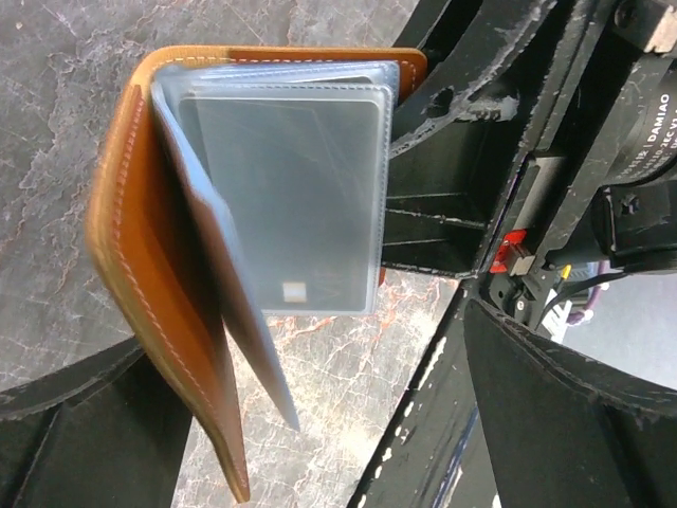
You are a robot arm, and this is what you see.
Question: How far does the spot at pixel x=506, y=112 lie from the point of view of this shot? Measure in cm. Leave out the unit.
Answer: 12.2

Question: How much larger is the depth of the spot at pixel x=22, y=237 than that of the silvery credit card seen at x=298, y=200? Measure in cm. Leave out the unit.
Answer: 8.0

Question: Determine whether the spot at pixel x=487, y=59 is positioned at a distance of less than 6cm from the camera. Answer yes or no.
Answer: No.

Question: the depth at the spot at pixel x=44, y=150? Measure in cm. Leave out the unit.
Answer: 21.2

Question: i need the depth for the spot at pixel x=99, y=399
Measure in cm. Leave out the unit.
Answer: 8.1

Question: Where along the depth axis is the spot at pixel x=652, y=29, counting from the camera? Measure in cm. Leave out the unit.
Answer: 9.7

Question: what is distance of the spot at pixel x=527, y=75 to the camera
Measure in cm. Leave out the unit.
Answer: 11.7

